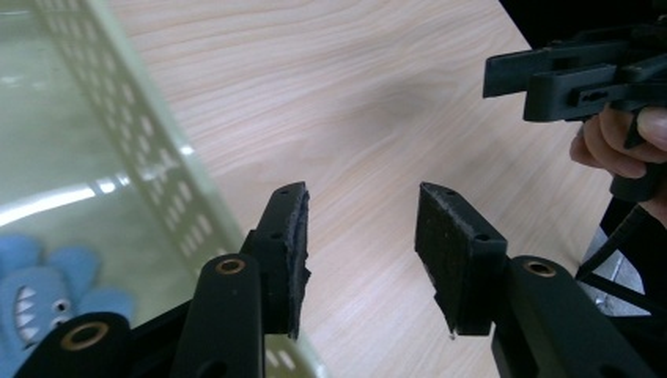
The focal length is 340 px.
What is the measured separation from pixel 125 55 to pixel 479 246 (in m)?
0.134

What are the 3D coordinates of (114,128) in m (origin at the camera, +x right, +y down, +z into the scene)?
(-0.110, -0.030, 0.171)

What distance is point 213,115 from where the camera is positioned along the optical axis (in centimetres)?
22.3

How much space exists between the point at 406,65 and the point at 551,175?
21.8 cm

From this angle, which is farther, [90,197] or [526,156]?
[526,156]

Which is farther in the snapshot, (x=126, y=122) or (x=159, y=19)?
(x=159, y=19)

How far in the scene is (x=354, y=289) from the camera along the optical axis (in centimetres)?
22.8

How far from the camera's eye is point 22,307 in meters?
0.134

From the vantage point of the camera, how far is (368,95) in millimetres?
296

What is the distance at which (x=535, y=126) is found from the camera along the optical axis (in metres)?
0.413

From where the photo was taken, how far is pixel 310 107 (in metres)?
0.262

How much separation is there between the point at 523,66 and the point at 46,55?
0.271 metres

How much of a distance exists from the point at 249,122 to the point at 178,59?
0.200 feet

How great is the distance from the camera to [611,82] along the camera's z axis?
0.541 ft

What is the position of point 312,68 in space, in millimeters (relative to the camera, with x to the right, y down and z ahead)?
(-16, -97, 276)

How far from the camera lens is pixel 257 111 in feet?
0.784

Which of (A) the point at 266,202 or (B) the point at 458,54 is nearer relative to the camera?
(A) the point at 266,202

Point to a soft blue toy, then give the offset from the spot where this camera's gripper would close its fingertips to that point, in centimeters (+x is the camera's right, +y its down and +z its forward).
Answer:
(35, 296), offset (-13.2, 3.8, 2.6)
